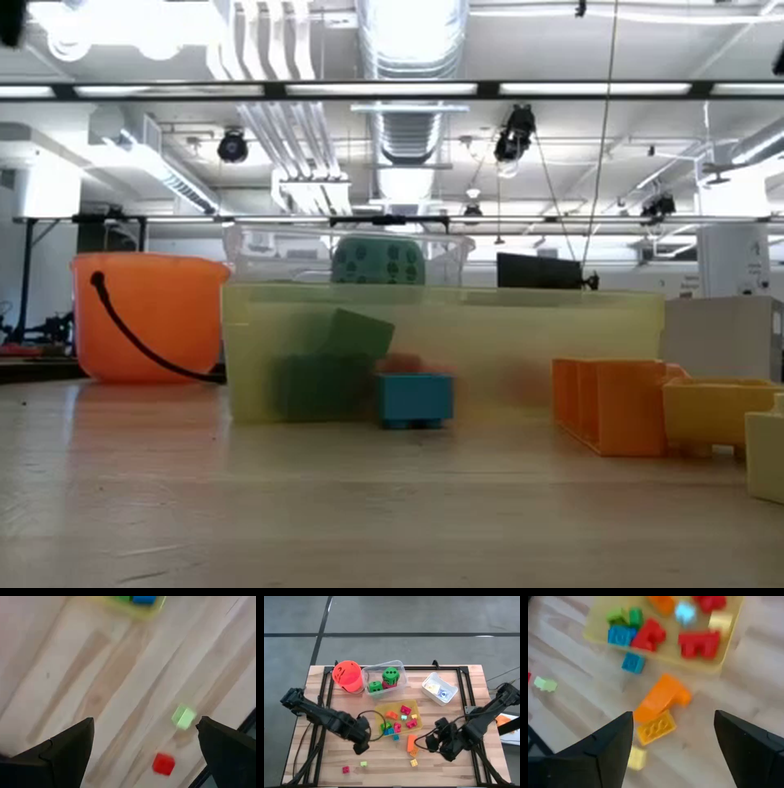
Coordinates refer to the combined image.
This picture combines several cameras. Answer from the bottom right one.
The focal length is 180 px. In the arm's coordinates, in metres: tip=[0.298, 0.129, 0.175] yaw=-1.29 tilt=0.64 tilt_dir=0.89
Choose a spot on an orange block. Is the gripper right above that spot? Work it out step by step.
Orange block: at (662, 697)
Spot straight below the gripper: (713, 719)
Gap right in the image ≈ -0.074 m
Gap up in the image ≈ 0.035 m
Image right, in the arm's axes = (cos(yaw), sin(yaw)) = (cos(-1.29), sin(-1.29)) = (0.277, -0.961)
Image up, in the arm's axes = (-sin(yaw), cos(yaw)) = (0.961, 0.277)
Move = gap right × image right + gap up × image up = -0.074 × (0.277, -0.961) + 0.035 × (0.961, 0.277) = (0.013, 0.081) m
Target = tip + move = (0.298, 0.129) + (0.013, 0.081) = (0.311, 0.210) m
Distance to move = √(0.013² + 0.081²) = 0.082 m
Lined up (within 0.02 m)? 0.082 ≥ 0.02, so no
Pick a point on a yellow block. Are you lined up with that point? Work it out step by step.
Yellow block: at (657, 726)
Spot straight below the gripper: (713, 719)
Gap right in the image ≈ -0.086 m
Gap up in the image ≈ -0.012 m
Image right, in the arm's axes = (cos(yaw), sin(yaw)) = (cos(-1.29), sin(-1.29)) = (0.277, -0.961)
Image up, in the arm's axes = (-sin(yaw), cos(yaw)) = (0.961, 0.277)
Move = gap right × image right + gap up × image up = -0.086 × (0.277, -0.961) + (-0.012) × (0.961, 0.277) = (-0.035, 0.079) m
Target = tip + move = (0.298, 0.129) + (-0.035, 0.079) = (0.263, 0.208) m
Distance to move = √((-0.035)² + 0.079²) = 0.086 m
Lined up (within 0.02 m)? 0.086 ≥ 0.02, so no
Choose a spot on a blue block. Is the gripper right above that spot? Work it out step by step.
Blue block: at (633, 663)
Spot straight below the gripper: (713, 719)
Gap right in the image ≈ -0.135 m
Gap up in the image ≈ 0.101 m
Image right, in the arm's axes = (cos(yaw), sin(yaw)) = (cos(-1.29), sin(-1.29)) = (0.277, -0.961)
Image up, in the arm's axes = (-sin(yaw), cos(yaw)) = (0.961, 0.277)
Move = gap right × image right + gap up × image up = -0.135 × (0.277, -0.961) + 0.101 × (0.961, 0.277) = (0.060, 0.158) m
Target = tip + move = (0.298, 0.129) + (0.060, 0.158) = (0.358, 0.287) m
Distance to move = √(0.060² + 0.158²) = 0.169 m
Lined up (within 0.02 m)? 0.169 ≥ 0.02, so no
